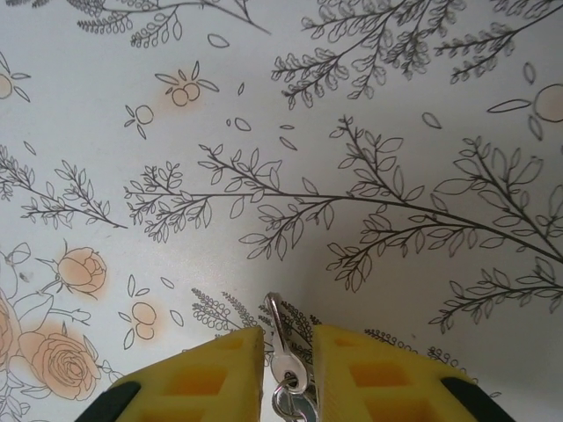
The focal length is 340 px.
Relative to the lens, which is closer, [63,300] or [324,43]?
[324,43]

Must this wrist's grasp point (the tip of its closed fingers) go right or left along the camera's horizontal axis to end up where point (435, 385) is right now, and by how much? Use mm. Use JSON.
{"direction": "right", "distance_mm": 26}

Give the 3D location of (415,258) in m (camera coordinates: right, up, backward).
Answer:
(0.036, -0.013, -0.093)

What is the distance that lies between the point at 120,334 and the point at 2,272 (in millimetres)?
50

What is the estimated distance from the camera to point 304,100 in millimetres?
92

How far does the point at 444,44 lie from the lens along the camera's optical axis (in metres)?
0.083

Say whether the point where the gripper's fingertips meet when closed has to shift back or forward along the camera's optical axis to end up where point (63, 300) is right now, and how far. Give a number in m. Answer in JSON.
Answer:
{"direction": "forward", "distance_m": 0.026}

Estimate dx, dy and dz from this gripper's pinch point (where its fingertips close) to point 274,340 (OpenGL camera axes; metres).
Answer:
(-0.004, -0.004, -0.011)

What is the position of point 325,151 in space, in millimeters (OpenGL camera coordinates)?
(11, 16, -93)

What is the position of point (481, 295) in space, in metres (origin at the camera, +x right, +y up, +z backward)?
(0.053, -0.023, -0.091)

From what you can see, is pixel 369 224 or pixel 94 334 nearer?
pixel 369 224

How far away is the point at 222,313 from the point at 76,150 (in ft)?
0.227

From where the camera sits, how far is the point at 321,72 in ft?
0.296

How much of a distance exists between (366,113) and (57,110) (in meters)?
0.095

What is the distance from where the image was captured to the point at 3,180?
0.380ft

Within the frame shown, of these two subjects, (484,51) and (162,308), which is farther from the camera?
(162,308)

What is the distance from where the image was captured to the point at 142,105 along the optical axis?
10.1 cm

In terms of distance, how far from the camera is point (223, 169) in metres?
0.100

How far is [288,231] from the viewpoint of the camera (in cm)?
9.9

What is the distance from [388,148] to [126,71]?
79 millimetres

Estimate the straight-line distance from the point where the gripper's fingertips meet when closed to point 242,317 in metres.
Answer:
0.019

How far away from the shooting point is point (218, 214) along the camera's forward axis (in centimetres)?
10.2

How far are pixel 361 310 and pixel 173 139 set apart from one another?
0.074 metres

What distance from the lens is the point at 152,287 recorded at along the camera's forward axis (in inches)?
4.36

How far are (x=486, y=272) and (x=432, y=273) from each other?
1.3 cm
